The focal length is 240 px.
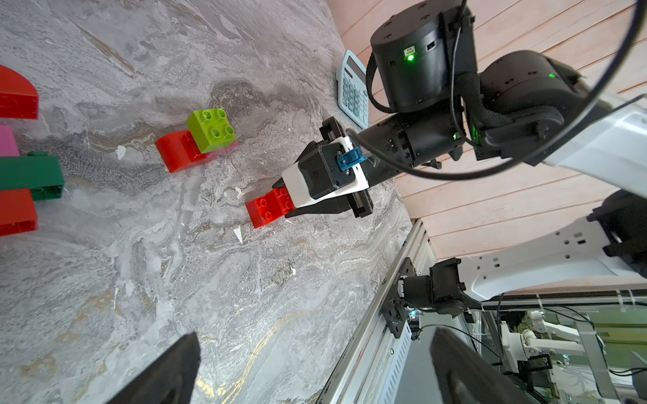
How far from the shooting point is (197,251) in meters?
0.236

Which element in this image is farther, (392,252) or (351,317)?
(392,252)

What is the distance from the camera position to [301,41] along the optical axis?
50.7 cm

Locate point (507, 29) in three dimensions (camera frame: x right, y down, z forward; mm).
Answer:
(412, -362, 558)

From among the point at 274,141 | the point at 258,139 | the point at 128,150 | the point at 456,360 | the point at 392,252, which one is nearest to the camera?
the point at 456,360

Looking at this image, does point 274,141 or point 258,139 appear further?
point 274,141

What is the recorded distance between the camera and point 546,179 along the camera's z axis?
60.8cm

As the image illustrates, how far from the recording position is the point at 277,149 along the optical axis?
1.192ft

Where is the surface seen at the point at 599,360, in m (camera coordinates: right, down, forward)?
(0.675, 0.363, 0.605)

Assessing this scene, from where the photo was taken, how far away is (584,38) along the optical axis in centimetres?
51.0

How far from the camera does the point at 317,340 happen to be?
32.2 cm

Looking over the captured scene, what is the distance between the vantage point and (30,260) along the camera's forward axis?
0.153 meters

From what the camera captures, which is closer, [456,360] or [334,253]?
[456,360]

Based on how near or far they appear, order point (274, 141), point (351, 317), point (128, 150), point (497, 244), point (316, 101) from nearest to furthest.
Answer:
point (128, 150), point (274, 141), point (351, 317), point (316, 101), point (497, 244)

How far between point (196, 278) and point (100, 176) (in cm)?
11.4

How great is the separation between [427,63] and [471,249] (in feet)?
2.364

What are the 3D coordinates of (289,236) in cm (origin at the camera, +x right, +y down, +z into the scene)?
(-4.7, 4.5, 33.5)

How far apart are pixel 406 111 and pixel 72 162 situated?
10.74 inches

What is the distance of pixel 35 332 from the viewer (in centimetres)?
14.7

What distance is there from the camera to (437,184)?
0.731 metres

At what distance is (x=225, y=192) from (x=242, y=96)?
142 mm

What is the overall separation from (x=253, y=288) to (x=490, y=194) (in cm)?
68.2

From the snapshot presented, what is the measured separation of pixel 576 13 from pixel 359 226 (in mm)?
591
